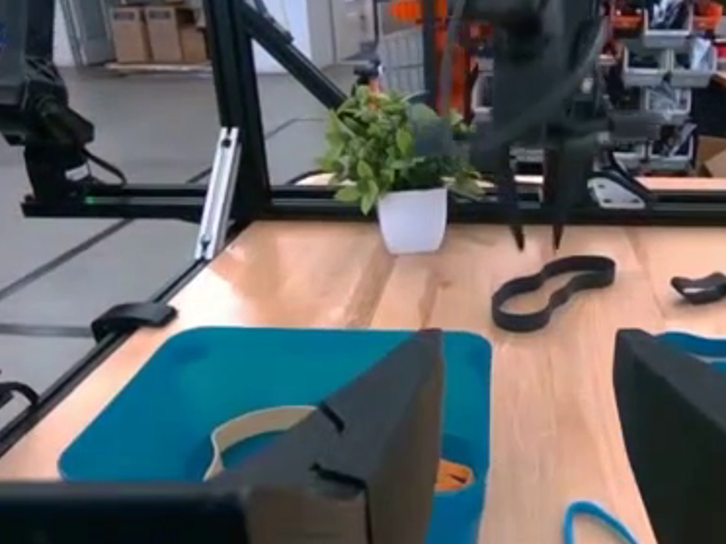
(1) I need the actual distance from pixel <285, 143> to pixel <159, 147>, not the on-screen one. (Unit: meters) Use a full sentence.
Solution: A string stretched from pixel <285, 143> to pixel <159, 147> would measure 0.74 m.
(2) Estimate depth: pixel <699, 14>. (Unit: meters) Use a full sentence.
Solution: From the viewpoint of this photo, pixel <699, 14> is 1.89 m away.
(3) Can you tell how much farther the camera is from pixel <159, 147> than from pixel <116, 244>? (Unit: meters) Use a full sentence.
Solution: In this image, pixel <159, 147> is behind pixel <116, 244> by roughly 1.02 m.
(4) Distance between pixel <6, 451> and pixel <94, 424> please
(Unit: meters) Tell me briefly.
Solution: The estimated distance from pixel <94, 424> to pixel <6, 451> is 0.13 m.
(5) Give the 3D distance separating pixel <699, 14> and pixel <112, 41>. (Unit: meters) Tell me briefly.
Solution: As the crow flies, pixel <699, 14> to pixel <112, 41> is 4.95 m.
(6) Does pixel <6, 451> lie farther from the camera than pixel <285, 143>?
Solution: no
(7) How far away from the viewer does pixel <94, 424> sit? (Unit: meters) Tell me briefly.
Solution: The depth at pixel <94, 424> is 0.31 m.
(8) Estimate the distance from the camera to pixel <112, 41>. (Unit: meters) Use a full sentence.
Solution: From where the picture was taken, pixel <112, 41> is about 5.56 m away.
